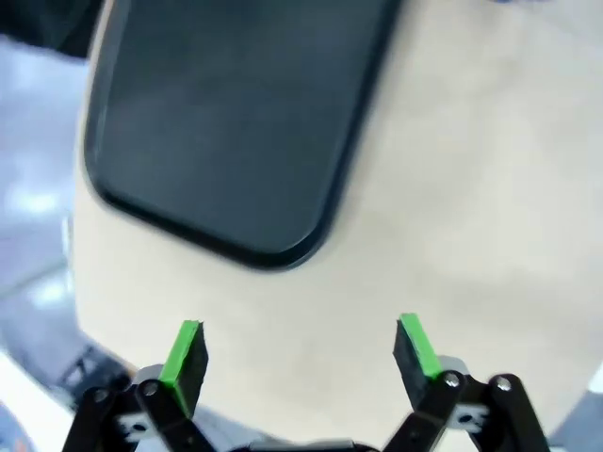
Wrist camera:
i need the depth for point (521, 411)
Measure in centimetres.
7.2 cm
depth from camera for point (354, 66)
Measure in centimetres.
21.9 cm
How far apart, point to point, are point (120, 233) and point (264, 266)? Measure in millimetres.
168 mm
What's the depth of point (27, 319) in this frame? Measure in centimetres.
186.7 cm
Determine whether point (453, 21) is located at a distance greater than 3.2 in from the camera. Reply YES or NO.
YES
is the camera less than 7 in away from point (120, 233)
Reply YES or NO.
NO
